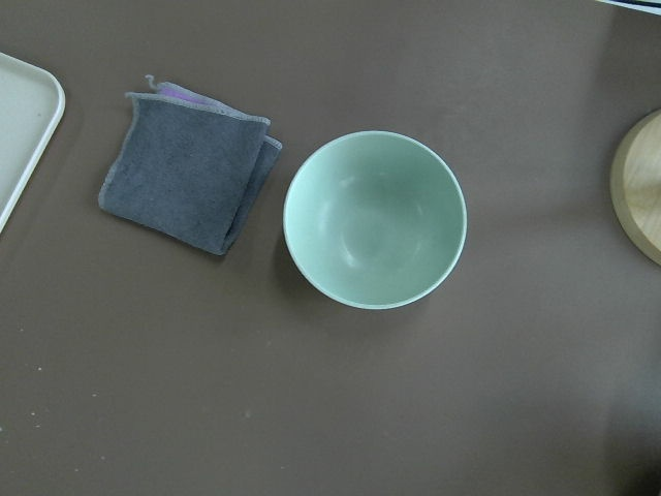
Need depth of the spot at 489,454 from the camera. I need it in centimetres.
The depth is 36.2 cm.
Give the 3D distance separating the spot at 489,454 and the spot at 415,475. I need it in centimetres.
Straight line: 5.8 cm.
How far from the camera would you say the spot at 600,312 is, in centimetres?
37.0 cm from the camera.
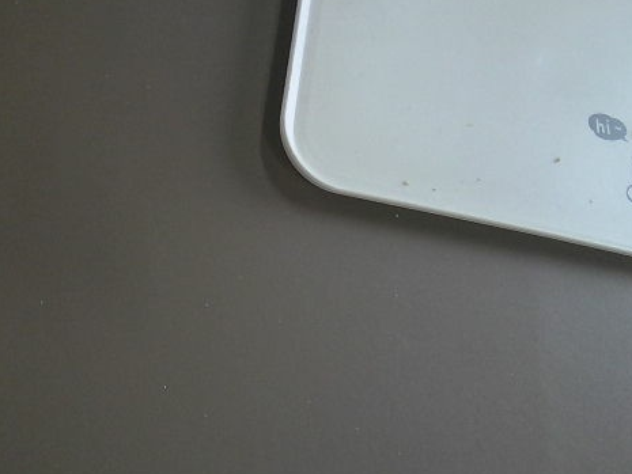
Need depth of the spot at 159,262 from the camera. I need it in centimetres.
The depth is 28.5 cm.
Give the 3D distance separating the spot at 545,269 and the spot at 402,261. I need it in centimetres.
Straight line: 8.7 cm.
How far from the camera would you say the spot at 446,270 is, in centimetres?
33.2 cm from the camera.
